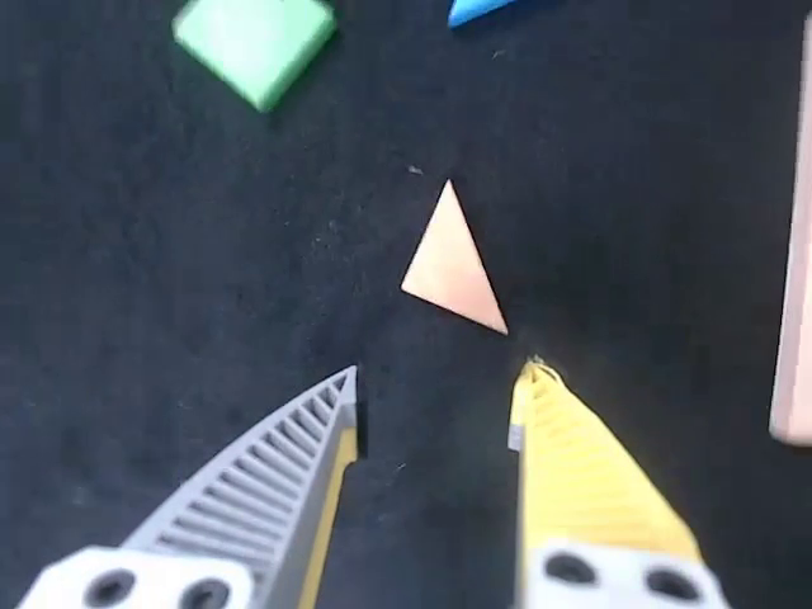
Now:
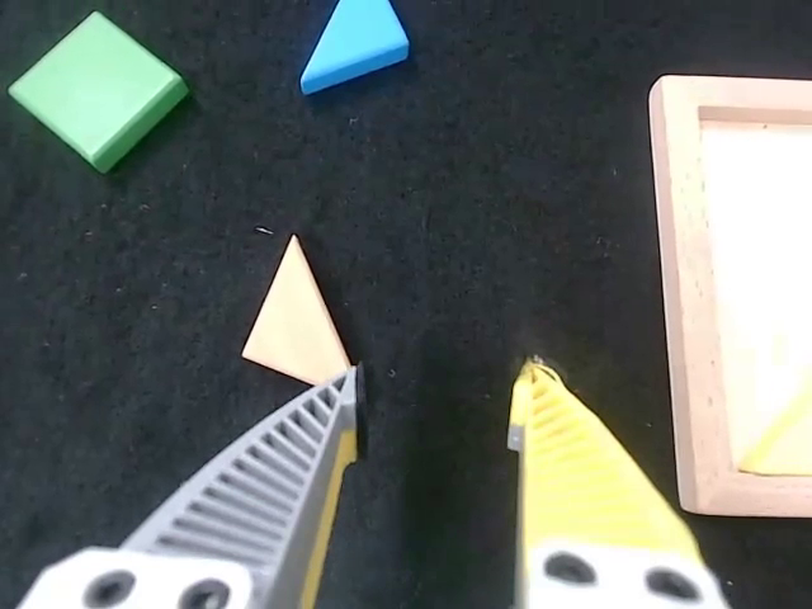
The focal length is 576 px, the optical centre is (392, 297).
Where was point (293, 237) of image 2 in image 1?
[448, 181]
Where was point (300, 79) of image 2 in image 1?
[447, 12]
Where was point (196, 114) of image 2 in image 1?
[343, 48]
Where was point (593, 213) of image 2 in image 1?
[729, 155]
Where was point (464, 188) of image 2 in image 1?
[606, 127]
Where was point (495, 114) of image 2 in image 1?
[643, 47]
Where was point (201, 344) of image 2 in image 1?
[362, 274]
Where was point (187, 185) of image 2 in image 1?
[340, 124]
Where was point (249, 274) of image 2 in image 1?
[401, 212]
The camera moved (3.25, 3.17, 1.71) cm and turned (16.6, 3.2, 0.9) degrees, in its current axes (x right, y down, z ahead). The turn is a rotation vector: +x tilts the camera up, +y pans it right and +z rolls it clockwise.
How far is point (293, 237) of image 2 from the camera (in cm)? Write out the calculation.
Same point in image 1: (448, 181)
Lens distortion: small
Without the rotation = (448, 181) rotated by (-16.6, -3.2, -0.9) degrees = (414, 349)
Parallax in x = 414 - 293 = 121 px
Pixels from centre = 414 - 392 = 22 px
Depth = (focal length * move right - pixels from centre * move ahead) / parallax = (576 * 3.25 - 22 * 1.71) / 121 = (1872 - 37.62) / 121 = 1834.38 / 121 = 15.2 cm
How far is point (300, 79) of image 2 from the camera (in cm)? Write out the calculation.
Same point in image 1: (447, 12)
Lens distortion: small
Without the rotation = (447, 12) rotated by (-16.6, -3.2, -0.9) degrees = (408, 198)
Parallax in y = 198 - 79 = 119 px
Pixels from centre = 198 - 297 = -99 px
Depth = (focal length * move down - pixels from centre * move ahead) / parallax = (576 * 3.17 - (-99) * 1.71) / 119 = (1825.92 - (-169.29)) / 119 = 1995.21 / 119 = 16.8 cm
